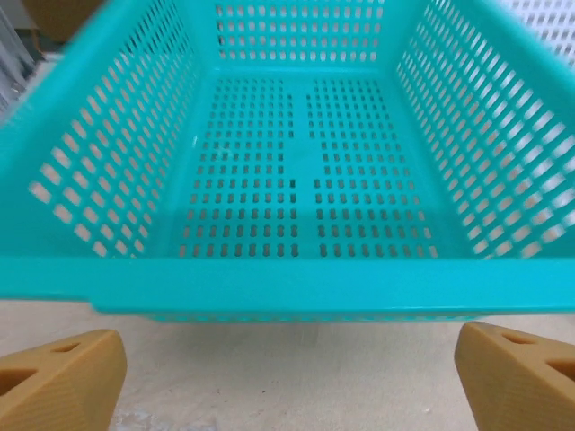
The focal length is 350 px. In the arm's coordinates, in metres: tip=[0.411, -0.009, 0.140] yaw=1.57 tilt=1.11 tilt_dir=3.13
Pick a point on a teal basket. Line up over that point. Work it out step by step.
Teal basket: at (300, 161)
Going straight down, the gripper lands at: (280, 412)
Error right in the picture ~ 0.014 m
Error up in the picture ~ 0.183 m
Picture right, in the arm's axes = (cos(yaw), sin(yaw)) = (cos(1.57), sin(1.57)) = (0.001, 1.000)
Picture up, in the arm's axes = (-sin(yaw), cos(yaw)) = (-1.000, 0.001)
Move = error right * picture right + error up * picture up = 0.014 * (0.001, 1.000) + 0.183 * (-1.000, 0.001) = (-0.183, 0.014) m
Goal = tip + move = (0.411, -0.009) + (-0.183, 0.014) = (0.228, 0.005) m
Distance to move = sqrt((-0.183)**2 + 0.014**2) = 0.184 m
Lined up before the move (within 0.02 m)? 0.184 >= 0.02, so no
